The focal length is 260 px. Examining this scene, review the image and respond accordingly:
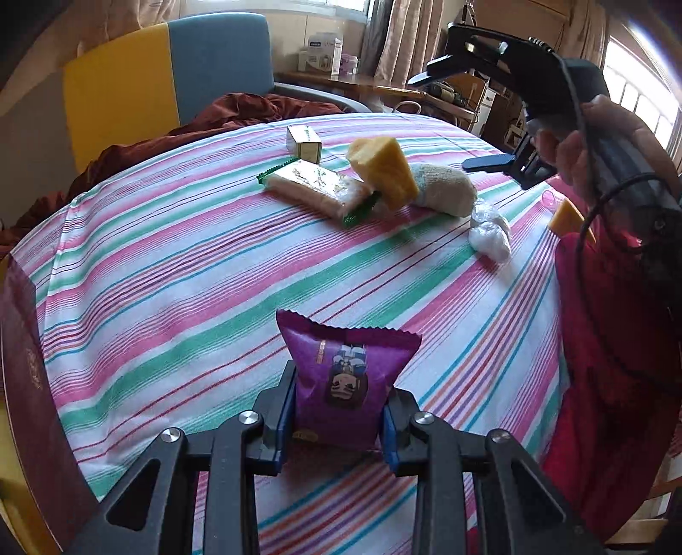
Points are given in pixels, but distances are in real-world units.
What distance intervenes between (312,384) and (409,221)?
190 mm

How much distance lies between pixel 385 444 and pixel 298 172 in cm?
23.1

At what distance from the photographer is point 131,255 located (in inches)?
6.55

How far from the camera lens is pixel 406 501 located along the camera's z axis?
95 millimetres

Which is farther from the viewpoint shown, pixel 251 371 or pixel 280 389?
pixel 251 371

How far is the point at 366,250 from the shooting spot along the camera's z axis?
197 millimetres

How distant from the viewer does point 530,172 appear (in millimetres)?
183

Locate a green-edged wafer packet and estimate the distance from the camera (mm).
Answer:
[318,188], 211 mm

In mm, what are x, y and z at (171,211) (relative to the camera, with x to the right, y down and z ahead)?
(-155, -82, 204)

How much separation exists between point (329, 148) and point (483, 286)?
0.266 metres

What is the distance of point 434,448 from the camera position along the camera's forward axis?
62 millimetres

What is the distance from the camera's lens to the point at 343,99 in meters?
0.616

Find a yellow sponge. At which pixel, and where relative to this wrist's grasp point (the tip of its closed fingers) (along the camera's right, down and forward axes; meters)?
[384,171], offset (0.041, -0.139, 0.067)

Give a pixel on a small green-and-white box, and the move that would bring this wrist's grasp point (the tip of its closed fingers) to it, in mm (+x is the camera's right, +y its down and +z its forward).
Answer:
[304,143], offset (-35, -209, 129)

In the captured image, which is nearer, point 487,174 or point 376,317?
point 376,317

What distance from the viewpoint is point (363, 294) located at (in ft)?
0.558

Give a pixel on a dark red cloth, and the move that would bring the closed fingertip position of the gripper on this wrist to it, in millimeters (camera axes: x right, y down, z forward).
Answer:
(239, 113), offset (-219, -454, 332)

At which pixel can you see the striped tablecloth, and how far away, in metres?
(170, 265), 0.165 metres

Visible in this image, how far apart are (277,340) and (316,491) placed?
0.083m

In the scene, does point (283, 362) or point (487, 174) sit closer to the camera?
point (283, 362)

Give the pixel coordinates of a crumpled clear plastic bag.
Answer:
(490, 233)

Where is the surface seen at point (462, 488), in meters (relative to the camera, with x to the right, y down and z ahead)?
(0.031, 0.046, 0.046)

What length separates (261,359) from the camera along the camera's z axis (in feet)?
0.440
